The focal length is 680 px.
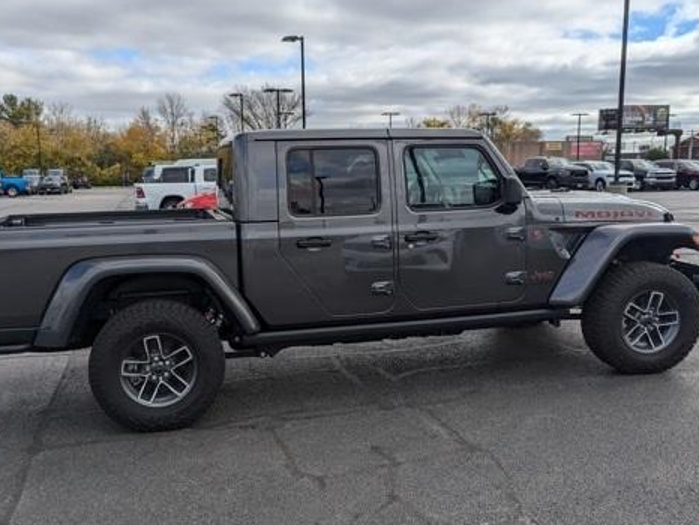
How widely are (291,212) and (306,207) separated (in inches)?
4.5

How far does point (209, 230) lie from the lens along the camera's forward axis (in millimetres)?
4372

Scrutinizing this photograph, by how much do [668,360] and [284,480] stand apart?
10.9ft

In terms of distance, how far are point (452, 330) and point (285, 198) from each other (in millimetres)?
1545

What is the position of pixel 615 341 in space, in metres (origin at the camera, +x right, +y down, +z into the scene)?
(2.01, 0.60, 5.21)

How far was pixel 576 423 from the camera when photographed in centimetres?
443

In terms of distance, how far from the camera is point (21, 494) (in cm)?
351

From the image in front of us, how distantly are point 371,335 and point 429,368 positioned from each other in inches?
43.4

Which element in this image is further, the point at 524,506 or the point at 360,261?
the point at 360,261

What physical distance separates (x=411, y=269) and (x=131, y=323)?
6.29ft

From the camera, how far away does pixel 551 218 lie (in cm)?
512

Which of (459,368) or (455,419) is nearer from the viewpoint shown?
(455,419)

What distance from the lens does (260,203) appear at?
449 centimetres

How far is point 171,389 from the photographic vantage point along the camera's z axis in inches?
173

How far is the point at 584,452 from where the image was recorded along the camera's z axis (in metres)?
3.99

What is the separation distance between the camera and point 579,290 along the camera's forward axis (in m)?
5.07

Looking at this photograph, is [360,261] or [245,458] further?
[360,261]

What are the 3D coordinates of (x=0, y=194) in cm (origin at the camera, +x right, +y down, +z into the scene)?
(-2347, -460, 4485)

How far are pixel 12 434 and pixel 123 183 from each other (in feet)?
235

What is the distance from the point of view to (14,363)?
5954 millimetres

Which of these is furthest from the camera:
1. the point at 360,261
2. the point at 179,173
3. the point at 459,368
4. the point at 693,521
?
the point at 179,173

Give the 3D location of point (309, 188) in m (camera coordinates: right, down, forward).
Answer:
(-0.27, -0.51, 4.63)

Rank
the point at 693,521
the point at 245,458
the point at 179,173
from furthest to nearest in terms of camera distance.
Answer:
the point at 179,173
the point at 245,458
the point at 693,521
